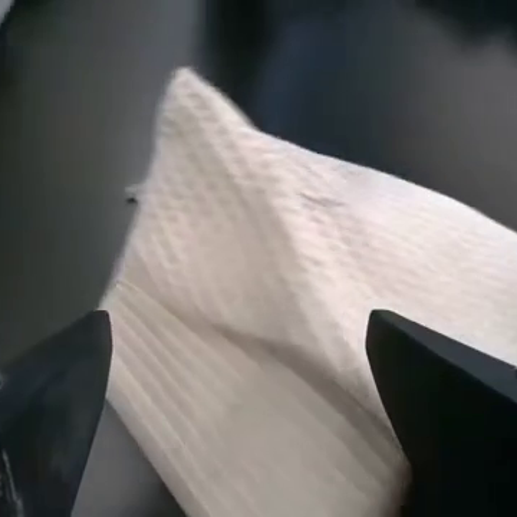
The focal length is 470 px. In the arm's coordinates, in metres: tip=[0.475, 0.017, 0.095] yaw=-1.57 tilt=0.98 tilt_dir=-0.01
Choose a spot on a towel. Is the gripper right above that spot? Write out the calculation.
Towel: at (295, 316)
Where the gripper would land: (227, 442)
Gap right in the image ~ 0.028 m
Gap up in the image ~ 0.046 m
Image right, in the arm's axes = (cos(yaw), sin(yaw)) = (cos(-1.57), sin(-1.57)) = (0.001, -1.000)
Image up, in the arm's axes = (-sin(yaw), cos(yaw)) = (1.000, 0.001)
Move = gap right * image right + gap up * image up = 0.028 * (0.001, -1.000) + 0.046 * (1.000, 0.001) = (0.046, -0.028) m
Target = tip + move = (0.475, 0.017) + (0.046, -0.028) = (0.521, -0.011) m
Distance to move = sqrt(0.046**2 + (-0.028)**2) = 0.054 m
Lined up (within 0.02 m)? 0.054 >= 0.02, so no
